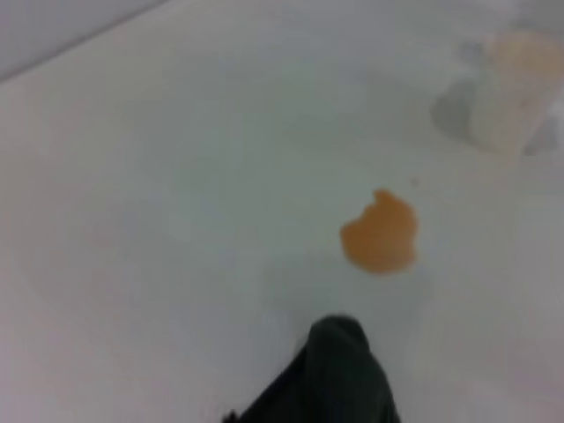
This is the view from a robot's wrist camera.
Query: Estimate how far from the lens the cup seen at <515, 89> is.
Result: 40.1 cm
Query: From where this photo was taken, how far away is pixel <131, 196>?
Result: 37.7 cm
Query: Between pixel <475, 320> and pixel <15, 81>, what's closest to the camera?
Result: pixel <475, 320>
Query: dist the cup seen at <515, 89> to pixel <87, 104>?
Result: 33.5 cm
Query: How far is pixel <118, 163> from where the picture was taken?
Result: 40.0 cm
